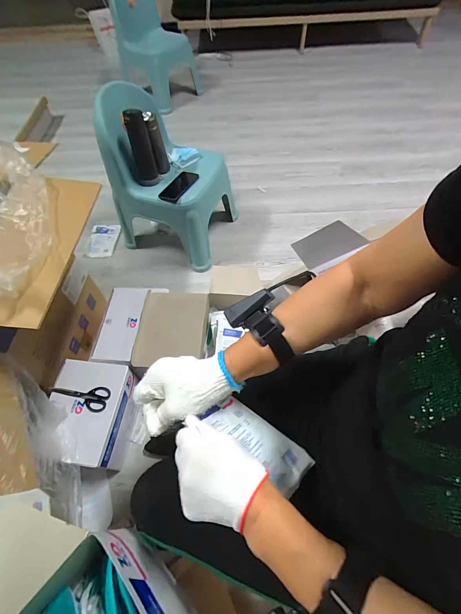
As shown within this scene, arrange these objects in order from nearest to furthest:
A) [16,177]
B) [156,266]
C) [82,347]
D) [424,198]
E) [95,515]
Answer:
[16,177] → [95,515] → [82,347] → [156,266] → [424,198]

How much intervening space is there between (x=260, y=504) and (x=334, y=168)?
1.82 meters

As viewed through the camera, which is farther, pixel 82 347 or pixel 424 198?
pixel 424 198

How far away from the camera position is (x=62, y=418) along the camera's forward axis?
78.2 cm

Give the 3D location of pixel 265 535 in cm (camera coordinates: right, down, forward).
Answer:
(3.2, 20.8, 27.3)

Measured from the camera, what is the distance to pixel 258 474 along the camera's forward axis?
12.36 inches

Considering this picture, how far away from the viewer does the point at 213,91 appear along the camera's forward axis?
7.640 feet

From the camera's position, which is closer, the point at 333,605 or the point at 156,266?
the point at 333,605

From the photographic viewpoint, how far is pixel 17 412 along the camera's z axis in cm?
59.5

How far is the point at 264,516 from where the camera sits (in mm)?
282

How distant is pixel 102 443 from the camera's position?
778mm

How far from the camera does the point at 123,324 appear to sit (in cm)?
95.8

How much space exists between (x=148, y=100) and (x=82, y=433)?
1123mm

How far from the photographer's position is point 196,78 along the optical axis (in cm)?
217.1

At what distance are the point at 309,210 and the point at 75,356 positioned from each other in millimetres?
1252

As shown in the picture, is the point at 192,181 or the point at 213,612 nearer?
the point at 213,612

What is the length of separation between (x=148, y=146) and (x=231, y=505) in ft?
3.63

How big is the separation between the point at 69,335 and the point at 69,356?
0.07 meters

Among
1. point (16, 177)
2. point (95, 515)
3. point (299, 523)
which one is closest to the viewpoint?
point (299, 523)

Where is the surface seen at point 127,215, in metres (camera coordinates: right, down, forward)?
(-0.415, -0.369, 1.212)

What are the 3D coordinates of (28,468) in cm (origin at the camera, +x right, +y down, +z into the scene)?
(-37.0, 29.5, 54.8)

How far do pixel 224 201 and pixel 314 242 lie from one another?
0.72 meters

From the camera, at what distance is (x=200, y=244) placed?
123.5 cm
